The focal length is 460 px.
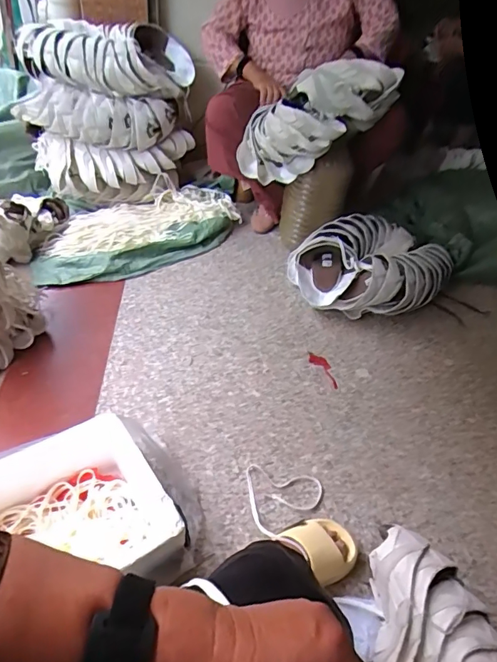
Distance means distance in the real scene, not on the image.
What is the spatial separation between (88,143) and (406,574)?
1.386 meters

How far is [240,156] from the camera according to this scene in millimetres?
1322

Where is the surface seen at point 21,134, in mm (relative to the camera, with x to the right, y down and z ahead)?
(-749, -650, 1522)

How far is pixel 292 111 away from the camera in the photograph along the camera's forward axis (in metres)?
1.170

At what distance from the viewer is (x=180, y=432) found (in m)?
0.976

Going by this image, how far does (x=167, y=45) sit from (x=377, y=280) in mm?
908

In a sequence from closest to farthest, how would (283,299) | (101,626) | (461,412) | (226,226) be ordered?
1. (101,626)
2. (461,412)
3. (283,299)
4. (226,226)

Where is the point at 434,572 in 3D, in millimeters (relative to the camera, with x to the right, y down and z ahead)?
(279, 362, 689)

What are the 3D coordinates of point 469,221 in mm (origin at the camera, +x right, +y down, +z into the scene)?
(730, -360, 1520)

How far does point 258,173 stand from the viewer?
1.350 meters

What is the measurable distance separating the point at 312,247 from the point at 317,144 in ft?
0.898

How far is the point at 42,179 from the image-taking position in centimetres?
162.2

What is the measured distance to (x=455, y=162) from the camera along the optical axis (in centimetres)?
180.4

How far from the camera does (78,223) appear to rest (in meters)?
1.434

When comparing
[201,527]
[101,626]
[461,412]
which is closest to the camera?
[101,626]

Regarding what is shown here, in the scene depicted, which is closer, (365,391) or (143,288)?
(365,391)

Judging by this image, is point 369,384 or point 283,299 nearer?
point 369,384

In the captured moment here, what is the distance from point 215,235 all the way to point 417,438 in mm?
856

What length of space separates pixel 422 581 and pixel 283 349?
619mm

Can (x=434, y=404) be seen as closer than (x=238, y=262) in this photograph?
Yes

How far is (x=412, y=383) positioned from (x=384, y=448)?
22.1cm

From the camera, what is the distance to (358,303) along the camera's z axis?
1.218 meters

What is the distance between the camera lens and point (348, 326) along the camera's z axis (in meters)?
1.255
